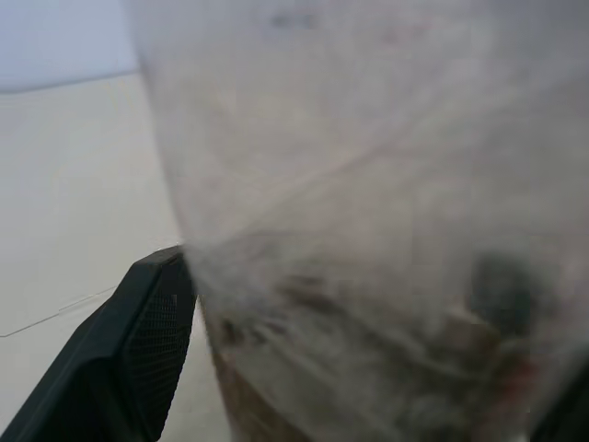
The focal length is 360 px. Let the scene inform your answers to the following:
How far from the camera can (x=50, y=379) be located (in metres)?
0.06

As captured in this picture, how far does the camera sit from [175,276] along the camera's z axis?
0.08 metres

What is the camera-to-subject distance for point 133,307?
64mm

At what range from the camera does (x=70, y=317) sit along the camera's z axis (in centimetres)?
14.2

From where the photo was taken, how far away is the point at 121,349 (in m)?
0.06

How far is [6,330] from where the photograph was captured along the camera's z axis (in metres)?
0.14

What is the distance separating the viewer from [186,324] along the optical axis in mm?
87

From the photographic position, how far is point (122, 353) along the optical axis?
0.06 meters

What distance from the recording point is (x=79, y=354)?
0.06 metres
